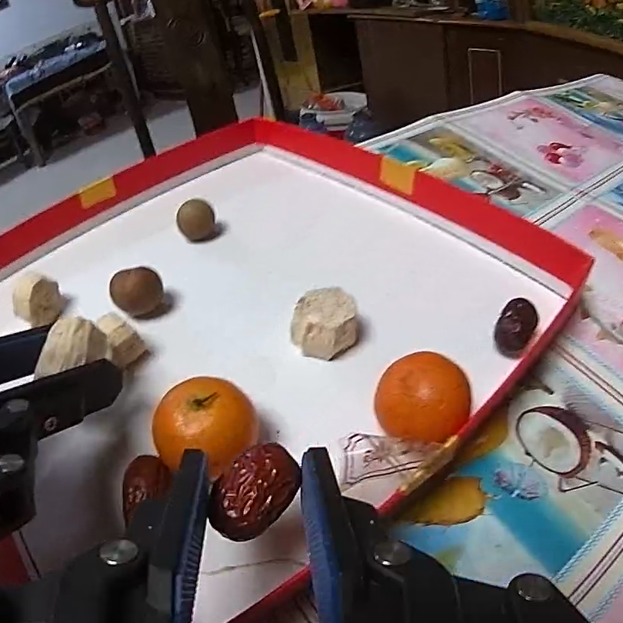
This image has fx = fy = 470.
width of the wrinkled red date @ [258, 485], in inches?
0.7 in

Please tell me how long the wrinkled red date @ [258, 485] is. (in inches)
1.1 in

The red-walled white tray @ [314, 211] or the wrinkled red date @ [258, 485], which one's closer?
The wrinkled red date

